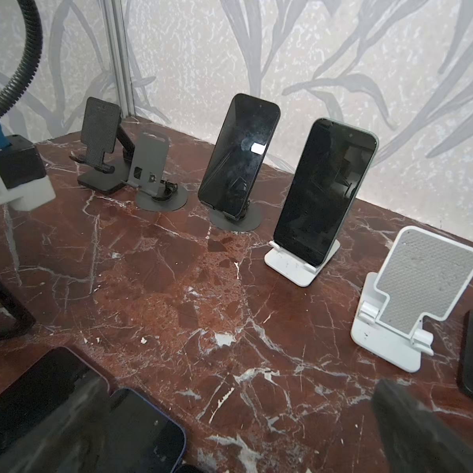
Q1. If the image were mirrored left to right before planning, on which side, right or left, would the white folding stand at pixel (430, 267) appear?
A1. left

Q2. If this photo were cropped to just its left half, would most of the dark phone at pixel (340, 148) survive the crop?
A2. no

